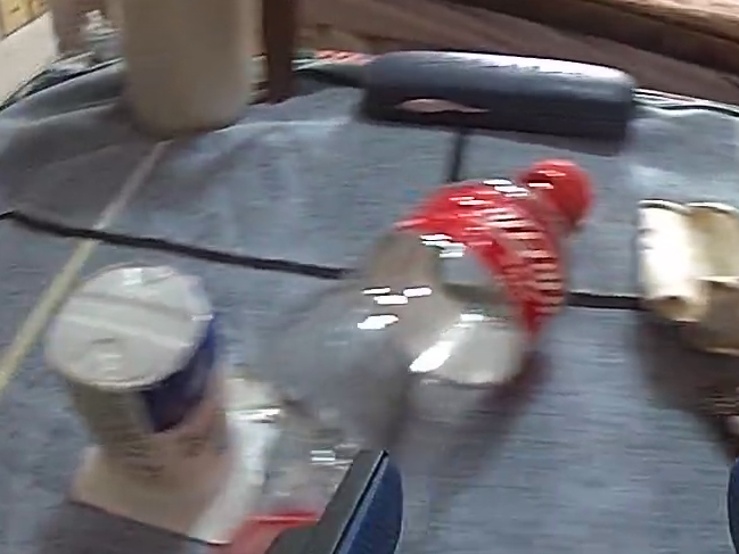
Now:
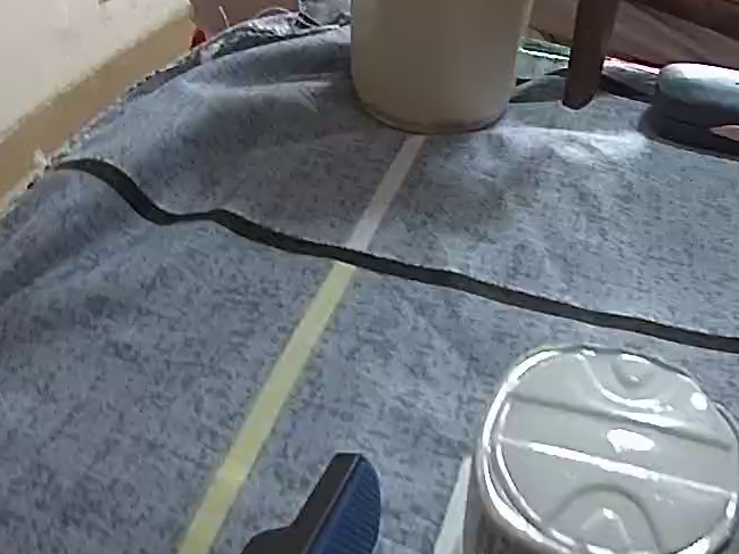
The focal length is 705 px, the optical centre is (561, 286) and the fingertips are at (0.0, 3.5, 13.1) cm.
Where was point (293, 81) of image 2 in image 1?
[83, 108]
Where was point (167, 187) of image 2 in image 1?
out of view
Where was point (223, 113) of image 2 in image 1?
[22, 140]
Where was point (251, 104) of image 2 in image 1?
[42, 131]
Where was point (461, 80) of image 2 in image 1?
[198, 92]
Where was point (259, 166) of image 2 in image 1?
[47, 177]
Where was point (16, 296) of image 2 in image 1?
out of view
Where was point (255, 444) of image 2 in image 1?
[14, 360]
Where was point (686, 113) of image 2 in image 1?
[379, 94]
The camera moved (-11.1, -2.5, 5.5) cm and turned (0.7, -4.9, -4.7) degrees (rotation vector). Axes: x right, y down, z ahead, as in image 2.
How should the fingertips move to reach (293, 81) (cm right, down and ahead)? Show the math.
Same point in image 1: (83, 108)
Lens distortion: too large to triangulate
Depth by eye ≈ 27.4 cm
Right of the camera ≈ -11.4 cm
Down from the camera ≈ -8.7 cm
From the fingertips = (right, down, depth) − fingertips = (-11.4, -8.7, 27.4) − (0.0, 3.5, 13.1) = (-11.4, -12.2, 14.3) cm
If I closed now, would that point be between the fingertips? no
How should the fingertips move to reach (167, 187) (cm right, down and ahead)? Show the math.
Same point in image 1: out of view, so can't triangulate
Depth by eye ≈ 21.5 cm
Right of the camera ≈ -13.6 cm
Down from the camera ≈ -3.4 cm
From the fingertips = (right, down, depth) − fingertips = (-13.6, -3.4, 21.5) − (0.0, 3.5, 13.1) = (-13.6, -6.9, 8.4) cm
If I closed now, would that point be between the fingertips? no
